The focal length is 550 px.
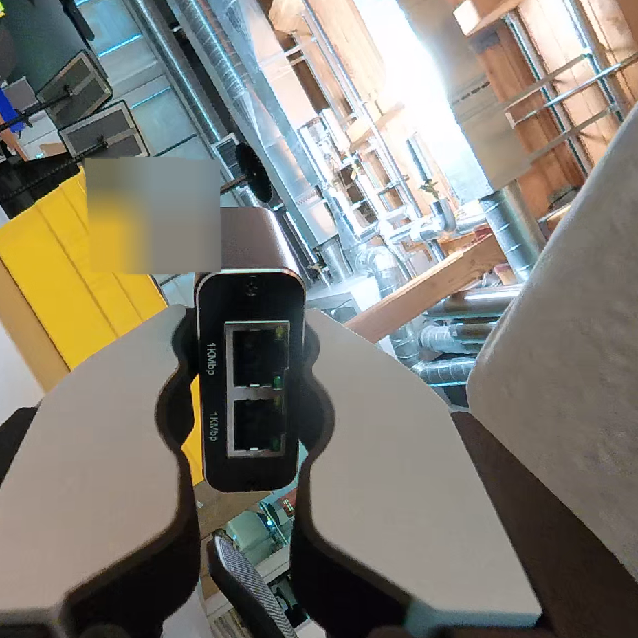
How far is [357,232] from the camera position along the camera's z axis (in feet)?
16.533

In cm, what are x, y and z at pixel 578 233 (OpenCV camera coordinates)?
(5.5, -1.8, 12.7)

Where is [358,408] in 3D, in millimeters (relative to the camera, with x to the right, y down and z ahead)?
(6, 15, 94)

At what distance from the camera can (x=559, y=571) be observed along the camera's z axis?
6.9cm

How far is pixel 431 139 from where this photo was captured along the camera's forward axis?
121.70 inches

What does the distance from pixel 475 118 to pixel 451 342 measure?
1659 millimetres

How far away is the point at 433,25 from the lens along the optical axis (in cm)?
283.8

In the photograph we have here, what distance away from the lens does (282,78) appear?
5039 millimetres

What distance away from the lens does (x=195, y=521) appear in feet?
0.250

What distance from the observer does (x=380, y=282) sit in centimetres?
459.4

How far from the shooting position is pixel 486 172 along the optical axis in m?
2.924

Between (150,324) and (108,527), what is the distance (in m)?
0.052

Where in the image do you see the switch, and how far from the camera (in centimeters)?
(251, 390), 11.9 centimeters
